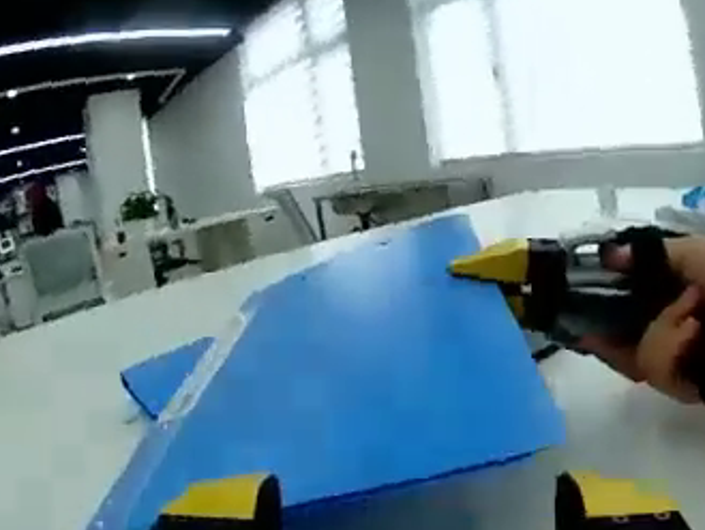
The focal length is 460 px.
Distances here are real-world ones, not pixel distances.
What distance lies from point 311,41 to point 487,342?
4014mm

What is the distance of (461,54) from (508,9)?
1.452ft

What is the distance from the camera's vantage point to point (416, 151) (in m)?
3.048

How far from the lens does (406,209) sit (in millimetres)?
2905

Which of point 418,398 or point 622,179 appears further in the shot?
point 622,179

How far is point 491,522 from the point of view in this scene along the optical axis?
0.185m

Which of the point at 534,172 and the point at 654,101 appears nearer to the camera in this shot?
the point at 654,101

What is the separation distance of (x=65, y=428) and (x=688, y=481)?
1.534ft

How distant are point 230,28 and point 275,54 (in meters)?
0.786

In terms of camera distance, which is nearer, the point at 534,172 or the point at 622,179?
the point at 622,179

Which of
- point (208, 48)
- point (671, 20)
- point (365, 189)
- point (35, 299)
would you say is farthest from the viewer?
point (208, 48)

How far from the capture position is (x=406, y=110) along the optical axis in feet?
9.916

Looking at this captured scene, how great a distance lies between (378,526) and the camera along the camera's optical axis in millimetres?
198

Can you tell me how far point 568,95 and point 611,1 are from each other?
0.604 m

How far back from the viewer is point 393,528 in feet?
0.639

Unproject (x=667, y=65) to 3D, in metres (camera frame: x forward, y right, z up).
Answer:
(1.661, 1.500, 1.003)

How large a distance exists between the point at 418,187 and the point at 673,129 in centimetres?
154.8

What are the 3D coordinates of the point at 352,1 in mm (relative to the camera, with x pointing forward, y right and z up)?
(3159, -70, 2078)

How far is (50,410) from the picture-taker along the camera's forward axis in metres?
0.370

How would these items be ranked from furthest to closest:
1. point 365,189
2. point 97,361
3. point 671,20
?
point 365,189 > point 671,20 > point 97,361

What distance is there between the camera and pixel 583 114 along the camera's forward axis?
2.101 meters

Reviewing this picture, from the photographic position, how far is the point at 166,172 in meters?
6.336

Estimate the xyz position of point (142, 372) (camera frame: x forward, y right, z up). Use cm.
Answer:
(36.5, -18.9, -9.3)
